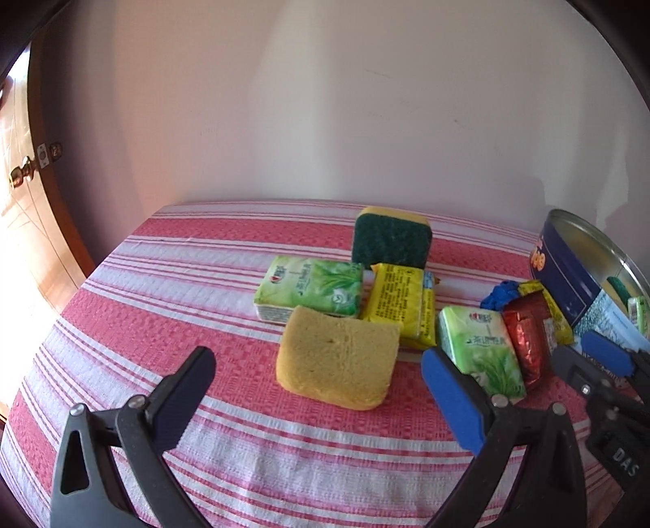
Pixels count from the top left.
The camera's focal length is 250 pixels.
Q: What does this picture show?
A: It shows a collection of sponges and small packaged items beside an open tin on a cloth-covered table, with gripper jaws in the foreground.
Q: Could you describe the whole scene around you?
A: A table with a pink-red and white striped cloth stands against a plain pale wall, with sponges and colourful packets grouped on it next to an open dark blue tin. A wooden door with a metal handle is on the left, letting in bright light. Dark gripper parts, some with blue pads, reach in from the bottom and right.
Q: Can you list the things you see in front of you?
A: I see sponges, green and white packs, yellow packets, a red wrapper, a round tin and a striped tablecloth.
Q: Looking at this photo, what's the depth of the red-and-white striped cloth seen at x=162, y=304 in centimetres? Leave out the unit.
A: 19.6
